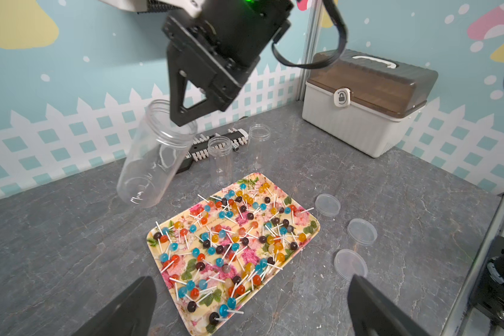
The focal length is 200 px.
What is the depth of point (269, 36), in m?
0.15
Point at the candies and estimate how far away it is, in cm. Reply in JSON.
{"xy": [229, 246], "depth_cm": 38.2}
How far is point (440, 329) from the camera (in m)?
0.30
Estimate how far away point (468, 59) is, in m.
0.52
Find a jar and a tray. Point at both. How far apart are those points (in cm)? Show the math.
Jar: at (145, 162), depth ≈ 21.1 cm
Tray: at (199, 329), depth ≈ 28.9 cm
Difference in the image plane ≈ 22.3 cm
Depth difference = 28.9 - 21.1 = 7.8 cm
Total distance = sqrt(difference in the image plane^2 + depth difference^2) = sqrt(22.3^2 + 7.8^2) = 23.6 cm
